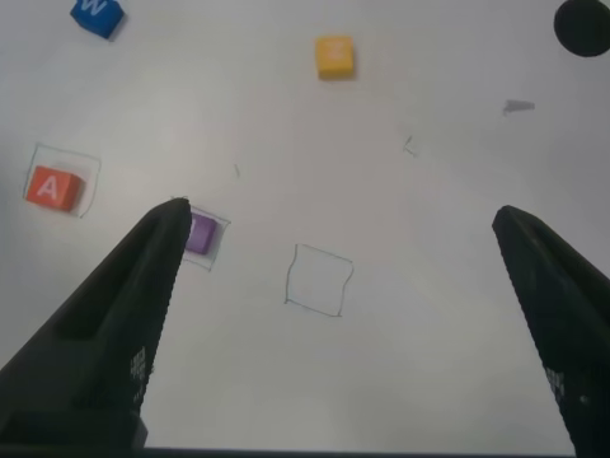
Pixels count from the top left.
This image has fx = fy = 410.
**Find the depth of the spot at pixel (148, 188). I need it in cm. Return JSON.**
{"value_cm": 34.2}

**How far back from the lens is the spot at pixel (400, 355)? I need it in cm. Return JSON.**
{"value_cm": 33.0}

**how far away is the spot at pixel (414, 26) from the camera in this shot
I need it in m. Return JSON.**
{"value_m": 0.369}

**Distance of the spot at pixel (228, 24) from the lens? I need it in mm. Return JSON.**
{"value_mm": 364}

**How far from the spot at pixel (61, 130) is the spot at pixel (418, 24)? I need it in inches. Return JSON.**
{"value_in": 12.7}

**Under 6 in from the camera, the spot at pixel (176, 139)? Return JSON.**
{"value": false}

